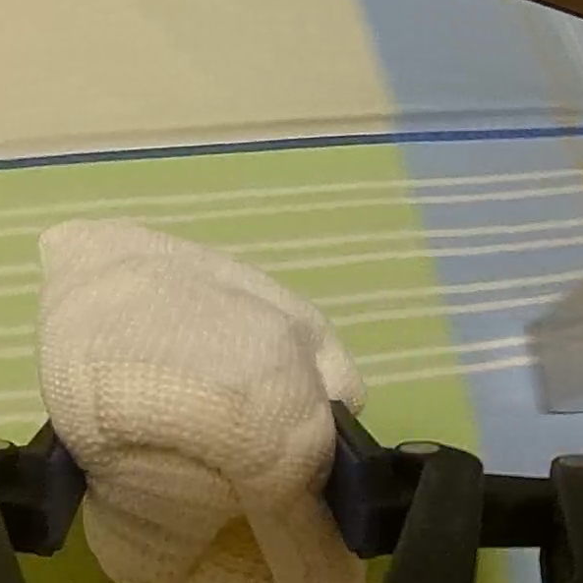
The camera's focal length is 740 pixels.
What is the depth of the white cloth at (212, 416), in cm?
13.3
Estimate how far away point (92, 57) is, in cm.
23.0
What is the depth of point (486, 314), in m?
0.205
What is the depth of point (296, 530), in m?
0.126
